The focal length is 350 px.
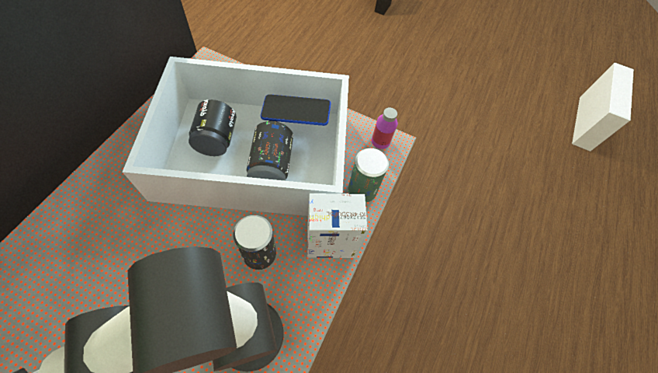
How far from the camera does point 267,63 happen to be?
199.7 centimetres

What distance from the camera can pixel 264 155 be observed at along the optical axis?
702 mm

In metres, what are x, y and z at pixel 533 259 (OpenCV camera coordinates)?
(0.909, 0.323, 1.544)

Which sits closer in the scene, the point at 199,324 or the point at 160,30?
the point at 199,324

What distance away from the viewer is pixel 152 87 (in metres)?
0.915

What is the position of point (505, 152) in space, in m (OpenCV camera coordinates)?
(0.924, -0.177, 1.817)

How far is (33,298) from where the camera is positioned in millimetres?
626

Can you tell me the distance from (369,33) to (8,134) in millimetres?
1970

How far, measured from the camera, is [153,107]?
2.300ft

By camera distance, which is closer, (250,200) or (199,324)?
(199,324)

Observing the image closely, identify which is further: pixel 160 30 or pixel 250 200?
pixel 160 30

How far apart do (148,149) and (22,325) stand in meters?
0.371

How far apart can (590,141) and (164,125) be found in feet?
6.641

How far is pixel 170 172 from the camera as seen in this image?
63.4 cm

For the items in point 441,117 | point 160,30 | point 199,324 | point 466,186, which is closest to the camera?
point 199,324

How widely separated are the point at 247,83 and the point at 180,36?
287 millimetres

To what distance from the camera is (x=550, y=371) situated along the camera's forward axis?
4.362 feet

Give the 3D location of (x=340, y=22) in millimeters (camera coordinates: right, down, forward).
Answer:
(72, -1042, 2216)

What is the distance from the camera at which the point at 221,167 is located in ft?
2.563

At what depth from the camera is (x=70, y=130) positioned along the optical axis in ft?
2.462

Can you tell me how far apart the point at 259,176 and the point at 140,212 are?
0.260m

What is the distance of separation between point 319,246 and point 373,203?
18.9 cm

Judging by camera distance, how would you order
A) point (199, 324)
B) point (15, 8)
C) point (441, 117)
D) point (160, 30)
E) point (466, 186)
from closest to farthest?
point (199, 324) → point (15, 8) → point (160, 30) → point (466, 186) → point (441, 117)
